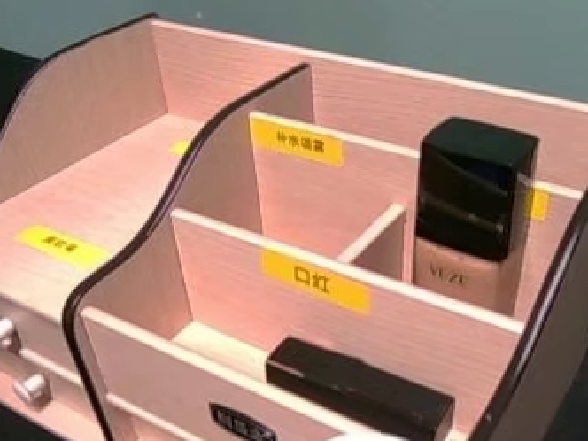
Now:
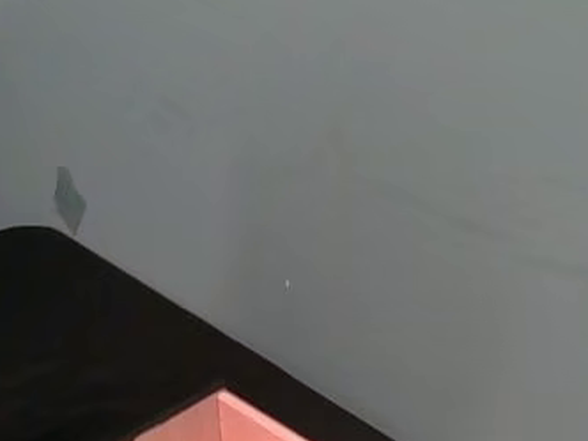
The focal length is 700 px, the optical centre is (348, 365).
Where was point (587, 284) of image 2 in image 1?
out of view
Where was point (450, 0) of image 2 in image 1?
out of view
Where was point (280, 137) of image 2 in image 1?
out of view
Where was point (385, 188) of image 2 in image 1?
out of view
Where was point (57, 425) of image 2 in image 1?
hidden
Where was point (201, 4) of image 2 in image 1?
out of view
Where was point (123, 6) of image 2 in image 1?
out of view
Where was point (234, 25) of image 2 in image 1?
out of view
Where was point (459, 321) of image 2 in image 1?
out of view
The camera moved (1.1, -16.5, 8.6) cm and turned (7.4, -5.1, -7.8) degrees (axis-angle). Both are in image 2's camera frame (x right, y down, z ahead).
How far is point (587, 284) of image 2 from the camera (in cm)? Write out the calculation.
Match in image 1: out of view, so can't triangulate
Depth ≈ 36.3 cm
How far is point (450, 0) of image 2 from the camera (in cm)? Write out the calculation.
Match in image 1: out of view, so can't triangulate
Depth ≈ 34.7 cm
